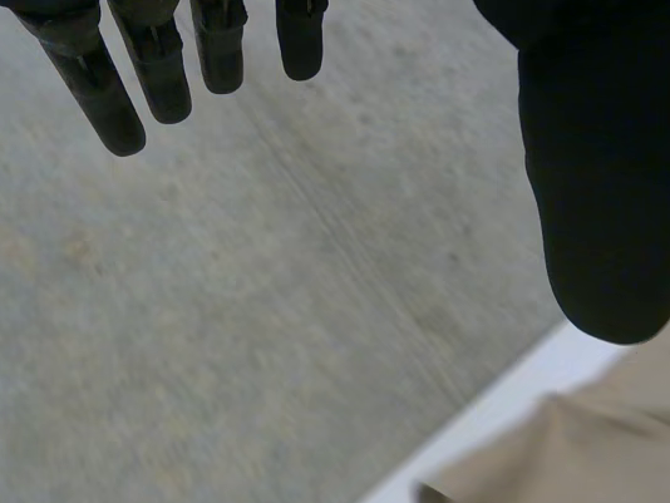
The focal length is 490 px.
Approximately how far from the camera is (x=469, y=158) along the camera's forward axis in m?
0.636

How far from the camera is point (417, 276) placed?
0.596 meters

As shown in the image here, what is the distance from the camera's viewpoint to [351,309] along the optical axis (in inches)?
22.49

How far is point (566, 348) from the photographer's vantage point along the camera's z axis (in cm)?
57.2

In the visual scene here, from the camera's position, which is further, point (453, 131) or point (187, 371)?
point (453, 131)

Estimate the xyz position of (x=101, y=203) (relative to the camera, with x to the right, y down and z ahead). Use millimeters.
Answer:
(-255, -52, 527)

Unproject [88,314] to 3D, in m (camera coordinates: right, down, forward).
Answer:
(-0.260, 0.066, 0.507)

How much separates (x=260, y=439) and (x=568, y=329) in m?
0.390

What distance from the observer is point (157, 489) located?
0.496m

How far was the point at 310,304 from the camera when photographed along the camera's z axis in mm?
561

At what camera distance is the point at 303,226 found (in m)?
0.573

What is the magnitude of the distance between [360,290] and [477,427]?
0.647 feet

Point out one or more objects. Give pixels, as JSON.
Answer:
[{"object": "shorts", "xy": [592, 488]}]

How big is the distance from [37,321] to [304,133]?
0.359 m

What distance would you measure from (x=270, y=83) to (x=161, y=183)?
6.98 inches

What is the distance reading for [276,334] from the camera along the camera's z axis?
547 mm
